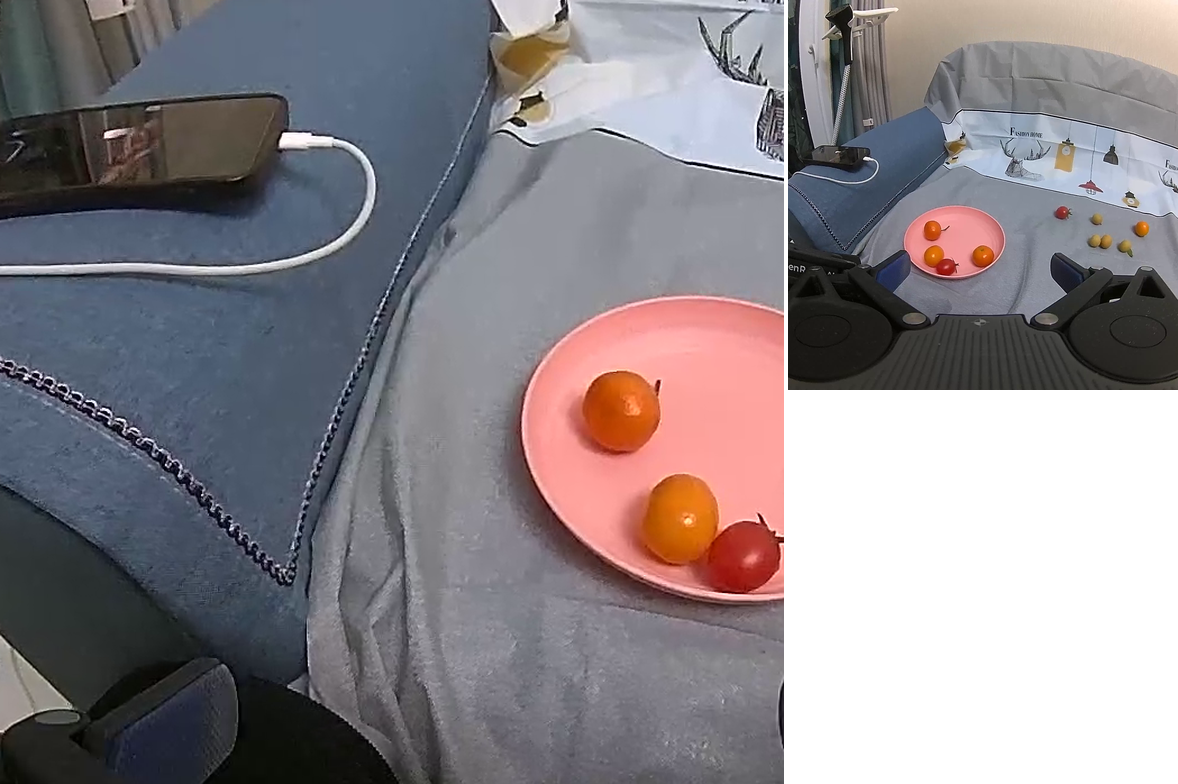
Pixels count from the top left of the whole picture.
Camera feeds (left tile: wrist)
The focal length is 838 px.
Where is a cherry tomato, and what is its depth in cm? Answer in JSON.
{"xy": [745, 556], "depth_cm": 35.5}
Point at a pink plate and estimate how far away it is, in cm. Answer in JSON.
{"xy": [760, 356], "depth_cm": 45.9}
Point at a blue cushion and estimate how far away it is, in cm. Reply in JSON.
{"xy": [222, 344], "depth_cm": 30.3}
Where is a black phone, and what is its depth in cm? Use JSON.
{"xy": [115, 155], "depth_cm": 31.9}
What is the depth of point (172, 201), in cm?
31.3
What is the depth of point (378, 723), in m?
0.335
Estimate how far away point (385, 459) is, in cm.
39.6
